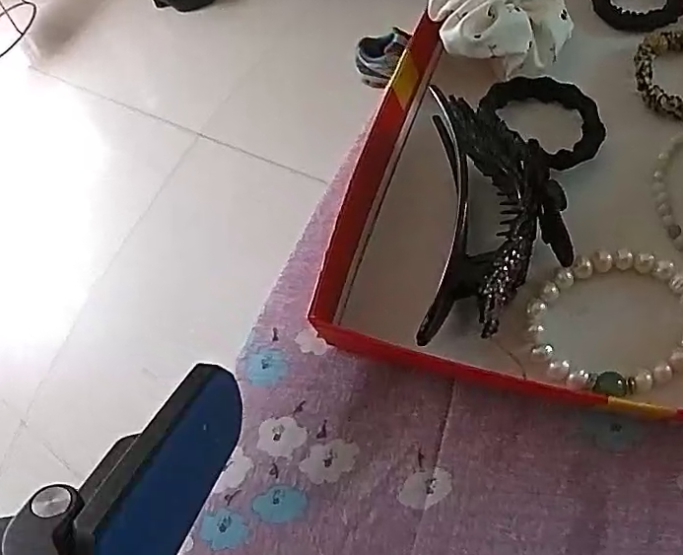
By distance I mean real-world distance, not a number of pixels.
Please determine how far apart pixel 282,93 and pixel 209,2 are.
52 centimeters
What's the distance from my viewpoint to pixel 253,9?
159 centimeters
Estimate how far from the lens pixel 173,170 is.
140 centimeters
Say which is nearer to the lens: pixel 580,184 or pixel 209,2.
Pixel 580,184
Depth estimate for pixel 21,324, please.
135 centimeters
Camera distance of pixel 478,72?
28 centimeters
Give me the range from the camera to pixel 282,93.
141 centimeters
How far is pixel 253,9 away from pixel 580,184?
156 centimeters
